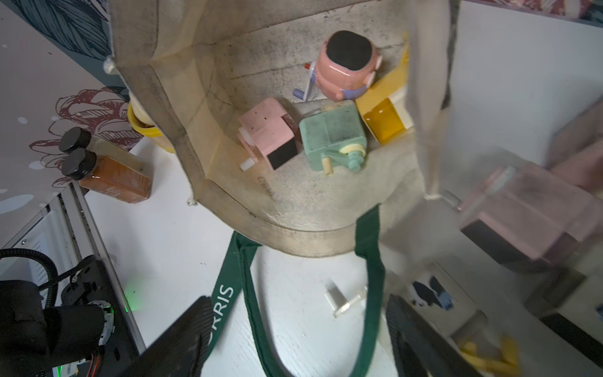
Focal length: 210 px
<question>how far is the green strap at pixel <243, 246> away from the gripper tips</question>
<answer>around 0.190 meters</answer>
